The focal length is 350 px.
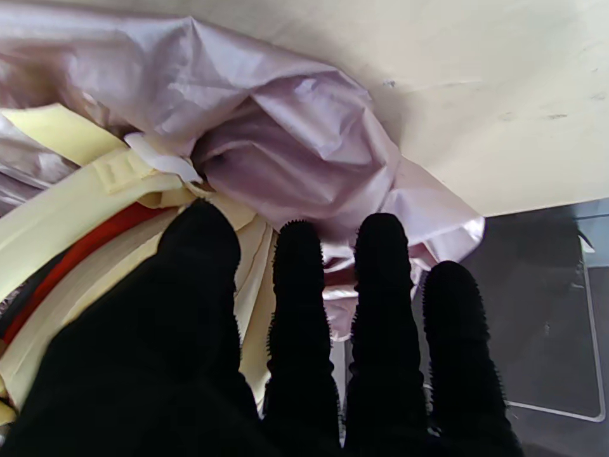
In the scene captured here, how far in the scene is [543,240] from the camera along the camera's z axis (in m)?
0.424

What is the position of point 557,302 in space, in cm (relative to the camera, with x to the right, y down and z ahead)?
(31.0, 9.0, 40.1)

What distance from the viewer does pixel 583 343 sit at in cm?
37.7

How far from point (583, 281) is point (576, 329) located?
0.188 ft

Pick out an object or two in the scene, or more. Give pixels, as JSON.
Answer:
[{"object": "rain cover", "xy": [288, 145]}]

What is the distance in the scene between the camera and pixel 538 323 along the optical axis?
41.2 centimetres

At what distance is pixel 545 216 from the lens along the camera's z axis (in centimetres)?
42.5

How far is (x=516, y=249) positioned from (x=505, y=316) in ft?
0.294

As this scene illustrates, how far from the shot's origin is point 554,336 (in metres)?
0.398

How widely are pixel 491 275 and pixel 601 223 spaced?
0.454ft

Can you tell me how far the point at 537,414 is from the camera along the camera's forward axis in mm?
397

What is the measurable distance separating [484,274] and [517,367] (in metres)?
0.124

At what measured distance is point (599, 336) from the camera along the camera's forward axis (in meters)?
0.367

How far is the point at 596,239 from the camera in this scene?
38.4 cm

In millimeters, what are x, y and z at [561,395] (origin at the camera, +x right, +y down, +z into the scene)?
(303, 196, 383)
